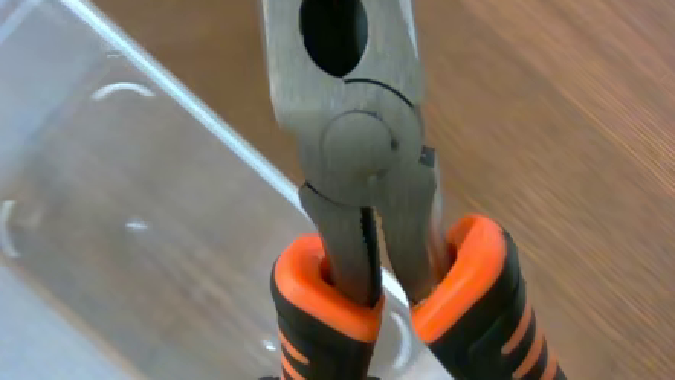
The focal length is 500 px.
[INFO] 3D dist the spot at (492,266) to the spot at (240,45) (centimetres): 29.4
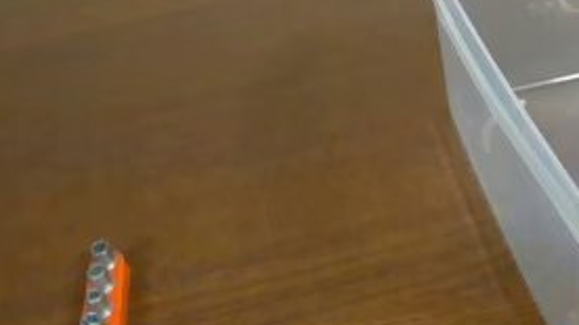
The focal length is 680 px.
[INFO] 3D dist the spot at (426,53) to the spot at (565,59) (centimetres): 8.1
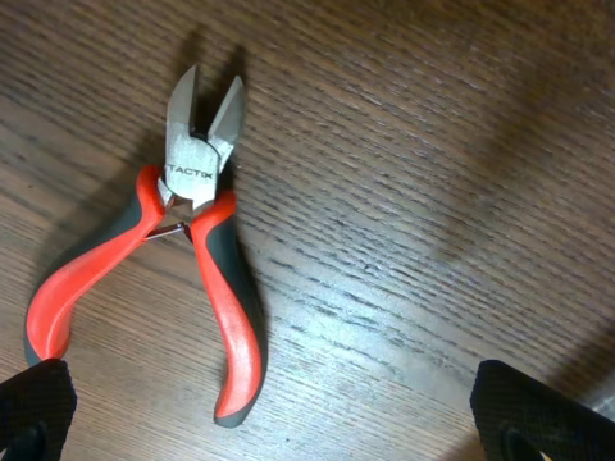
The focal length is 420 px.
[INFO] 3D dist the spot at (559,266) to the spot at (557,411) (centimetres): 5.4
